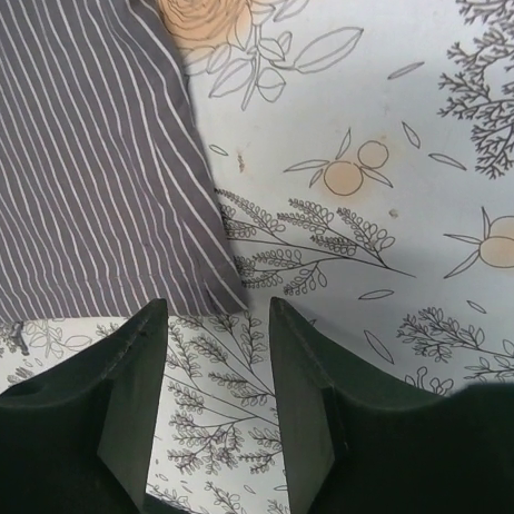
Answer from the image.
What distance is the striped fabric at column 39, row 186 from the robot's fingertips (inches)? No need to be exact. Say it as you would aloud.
Four inches

